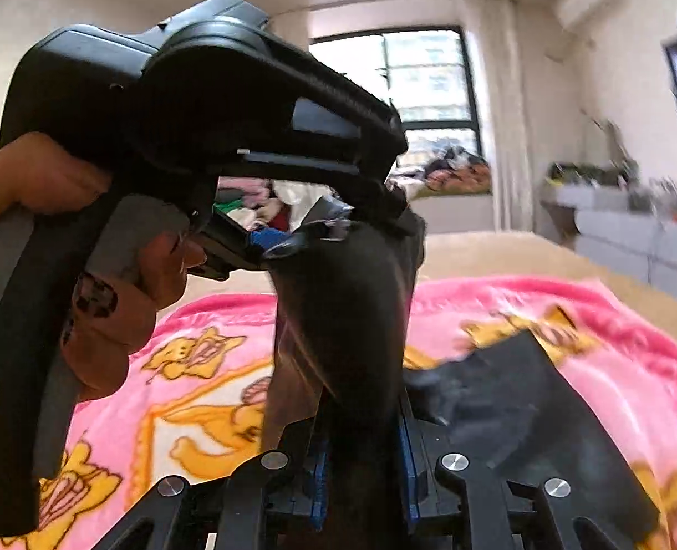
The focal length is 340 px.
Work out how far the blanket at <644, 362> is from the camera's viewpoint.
0.287 meters
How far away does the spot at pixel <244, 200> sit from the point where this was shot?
2.269 meters
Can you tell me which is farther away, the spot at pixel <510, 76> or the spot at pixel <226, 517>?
the spot at pixel <510, 76>
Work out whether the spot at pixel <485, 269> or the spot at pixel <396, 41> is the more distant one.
the spot at pixel <396, 41>
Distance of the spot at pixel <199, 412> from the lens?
0.377 meters
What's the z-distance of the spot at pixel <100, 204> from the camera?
0.085 meters
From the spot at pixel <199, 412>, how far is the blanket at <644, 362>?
0.573 meters
